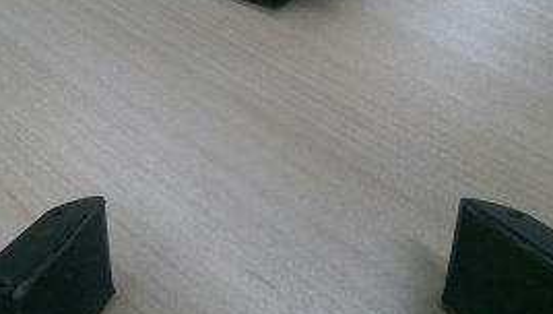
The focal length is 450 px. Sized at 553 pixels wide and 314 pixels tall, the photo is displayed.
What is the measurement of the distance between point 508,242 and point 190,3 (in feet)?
0.409

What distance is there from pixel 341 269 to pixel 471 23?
0.100 metres

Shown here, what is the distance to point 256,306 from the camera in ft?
0.346

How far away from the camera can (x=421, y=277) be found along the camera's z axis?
0.380 feet

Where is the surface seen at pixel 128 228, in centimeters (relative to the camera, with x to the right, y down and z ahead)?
(-3.9, 1.9, 11.3)

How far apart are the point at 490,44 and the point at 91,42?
0.431ft

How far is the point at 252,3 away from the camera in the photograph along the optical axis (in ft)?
0.524

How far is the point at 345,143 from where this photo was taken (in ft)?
0.428

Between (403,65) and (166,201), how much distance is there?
8.6cm

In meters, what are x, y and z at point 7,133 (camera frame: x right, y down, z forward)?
(-0.078, -0.007, 0.125)

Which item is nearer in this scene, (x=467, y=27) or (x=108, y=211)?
(x=108, y=211)

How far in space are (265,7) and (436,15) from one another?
0.192 feet

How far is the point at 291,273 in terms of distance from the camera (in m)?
0.111

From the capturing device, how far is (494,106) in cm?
14.6

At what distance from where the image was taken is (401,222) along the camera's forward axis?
124 millimetres

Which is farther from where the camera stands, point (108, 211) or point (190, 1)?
point (190, 1)

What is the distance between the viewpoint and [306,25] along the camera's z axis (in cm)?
15.5

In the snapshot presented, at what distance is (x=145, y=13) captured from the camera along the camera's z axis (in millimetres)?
152

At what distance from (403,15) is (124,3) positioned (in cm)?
9.5

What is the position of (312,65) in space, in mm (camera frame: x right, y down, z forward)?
(11, -29, 145)

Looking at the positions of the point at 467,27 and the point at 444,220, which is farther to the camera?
the point at 467,27
